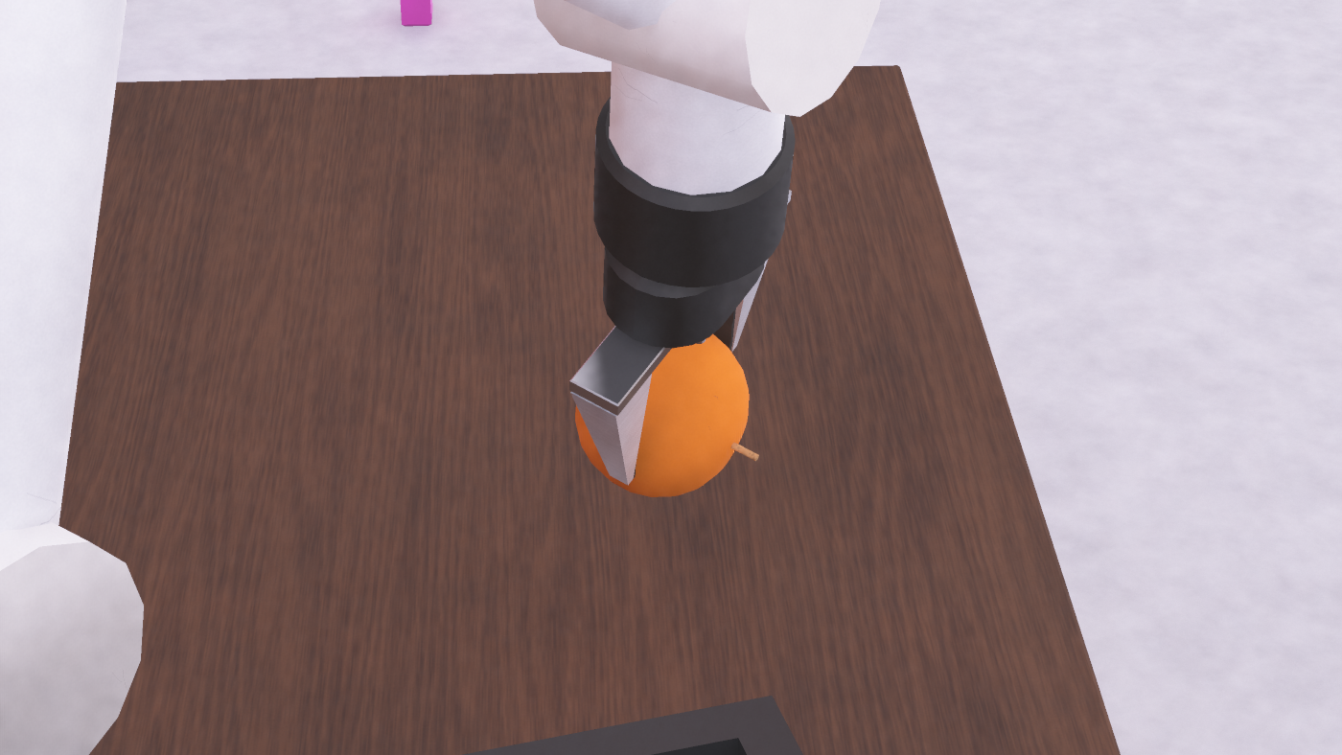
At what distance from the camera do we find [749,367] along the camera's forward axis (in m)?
1.095

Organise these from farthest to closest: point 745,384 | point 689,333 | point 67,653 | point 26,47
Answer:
1. point 745,384
2. point 689,333
3. point 67,653
4. point 26,47

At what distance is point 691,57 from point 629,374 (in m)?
0.147

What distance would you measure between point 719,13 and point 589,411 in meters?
0.183

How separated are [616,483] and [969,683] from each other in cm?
15.2

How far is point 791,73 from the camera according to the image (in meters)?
0.688

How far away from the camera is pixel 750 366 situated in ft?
3.594

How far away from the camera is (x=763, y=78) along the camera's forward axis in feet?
2.221

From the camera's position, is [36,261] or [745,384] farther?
[745,384]

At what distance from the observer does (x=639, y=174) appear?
74.9 cm

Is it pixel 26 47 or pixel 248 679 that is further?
pixel 248 679

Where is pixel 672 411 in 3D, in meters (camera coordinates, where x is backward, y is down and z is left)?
(-0.851, 0.012, -0.001)

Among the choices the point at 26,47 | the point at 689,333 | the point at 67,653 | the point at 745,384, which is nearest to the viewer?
the point at 26,47

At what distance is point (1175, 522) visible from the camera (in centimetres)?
228.8

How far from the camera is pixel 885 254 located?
3.886 ft

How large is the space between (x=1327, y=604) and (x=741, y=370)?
143.2 centimetres

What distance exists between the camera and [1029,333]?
8.473ft

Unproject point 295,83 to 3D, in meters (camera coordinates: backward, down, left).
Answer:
(-1.350, -0.162, 0.207)

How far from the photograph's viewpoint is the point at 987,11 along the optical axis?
3.310 metres

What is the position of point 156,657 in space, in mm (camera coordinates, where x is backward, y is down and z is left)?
(-917, 105, 193)

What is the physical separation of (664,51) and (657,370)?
0.190 meters

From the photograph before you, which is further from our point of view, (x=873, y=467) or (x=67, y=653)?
(x=873, y=467)

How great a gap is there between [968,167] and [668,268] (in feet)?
7.170
